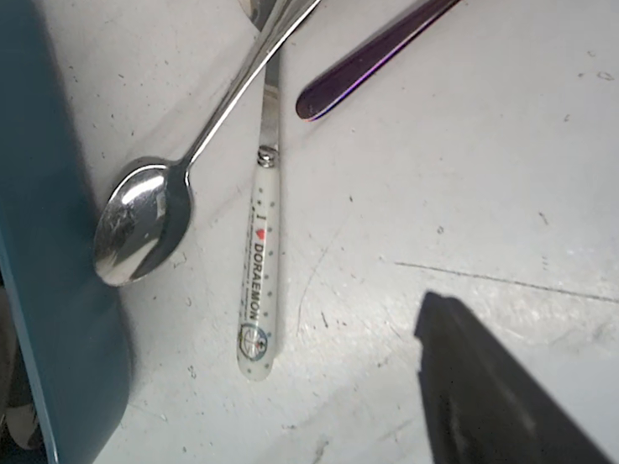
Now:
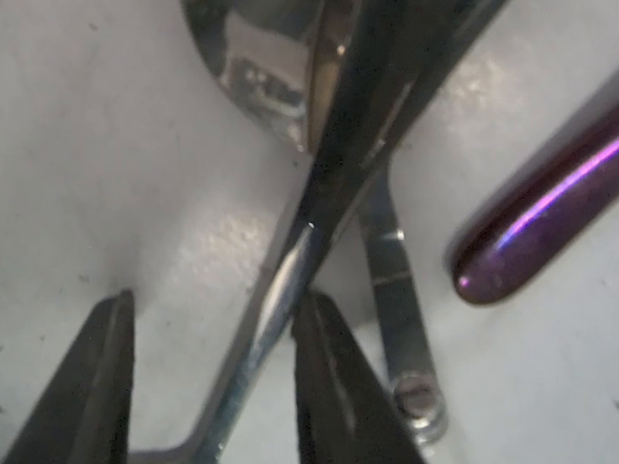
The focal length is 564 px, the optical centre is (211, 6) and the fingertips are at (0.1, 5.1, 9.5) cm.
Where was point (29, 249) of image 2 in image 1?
[152, 42]
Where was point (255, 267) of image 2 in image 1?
[229, 79]
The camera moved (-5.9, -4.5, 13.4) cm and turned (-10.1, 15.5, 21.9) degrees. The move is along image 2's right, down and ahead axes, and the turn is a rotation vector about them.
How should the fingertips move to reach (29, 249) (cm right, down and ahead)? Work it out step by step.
In image 1: (152, 42)
Lens distortion: small
With the camera's turn undone = (152, 42) rotated by (10.1, -15.5, -21.9) degrees = (-7, -6)
Parallax in y = -6 - 249 = -255 px
Pixels from centre = -6 - 6 = -12 px
Depth = (focal length * move down - pixels from centre * move ahead) / parallax = (564 * (-4.5) - (-12) * 13.4) / (-255) = (-2538 - (-160.8)) / (-255) = -2377.2 / (-255) = 9.3 cm
Right of the camera ~ -3.0 cm
Down from the camera ~ 3.7 cm
From the fingertips = (right, down, depth) - fingertips = (-3.0, 3.7, 9.3) - (0.1, 5.1, 9.5) = (-3.1, -1.4, -0.2) cm
Between the fingers? maybe
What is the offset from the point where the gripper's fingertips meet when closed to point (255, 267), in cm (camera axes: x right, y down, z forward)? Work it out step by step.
In image 1: (229, 79)
Lens distortion: small
With the camera's turn undone = (229, 79) rotated by (10.1, -15.5, -21.9) degrees = (85, -1)
Parallax in y = -1 - 267 = -268 px
Pixels from centre = -1 - 6 = -7 px
Depth = (focal length * move down - pixels from centre * move ahead) / parallax = (564 * (-4.5) - (-7) * 13.4) / (-268) = (-2538 - (-93.8)) / (-268) = -2444.2 / (-268) = 9.1 cm
Right of the camera ~ 0.7 cm
Down from the camera ~ 4.0 cm
From the fingertips = (right, down, depth) - fingertips = (0.7, 4.0, 9.1) - (0.1, 5.1, 9.5) = (0.6, -1.1, -0.4) cm
Between the fingers? maybe
